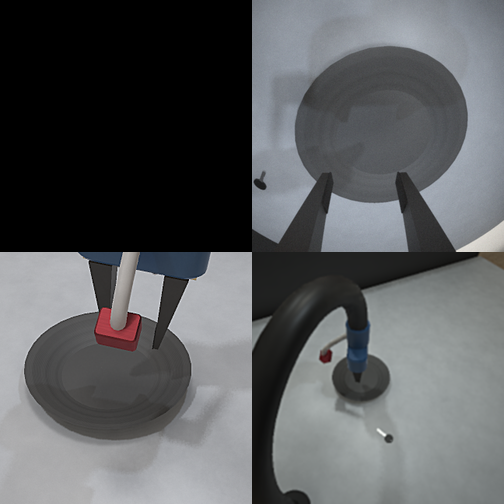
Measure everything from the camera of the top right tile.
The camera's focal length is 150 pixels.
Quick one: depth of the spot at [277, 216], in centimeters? Depth: 24.3 cm.
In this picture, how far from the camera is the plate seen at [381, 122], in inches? Its depth is about 6.6 in.
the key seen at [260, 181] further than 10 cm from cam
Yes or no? Yes
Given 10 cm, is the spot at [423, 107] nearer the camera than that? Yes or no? No
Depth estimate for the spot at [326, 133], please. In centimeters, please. 15.9 cm.
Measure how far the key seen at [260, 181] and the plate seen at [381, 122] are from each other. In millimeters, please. The distance is about 230 mm.
